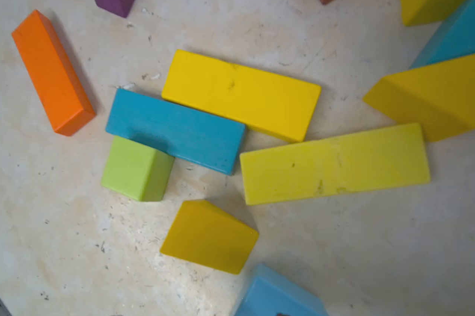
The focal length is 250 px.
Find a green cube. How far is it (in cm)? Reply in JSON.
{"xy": [136, 173], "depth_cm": 14.3}
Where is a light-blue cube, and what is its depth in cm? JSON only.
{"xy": [194, 135], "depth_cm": 15.2}
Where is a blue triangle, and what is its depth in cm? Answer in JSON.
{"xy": [463, 36], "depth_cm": 10.8}
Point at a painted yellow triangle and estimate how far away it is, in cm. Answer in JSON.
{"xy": [446, 95], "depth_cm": 10.8}
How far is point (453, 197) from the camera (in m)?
0.13
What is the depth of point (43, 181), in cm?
19.8
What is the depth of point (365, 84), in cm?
14.0
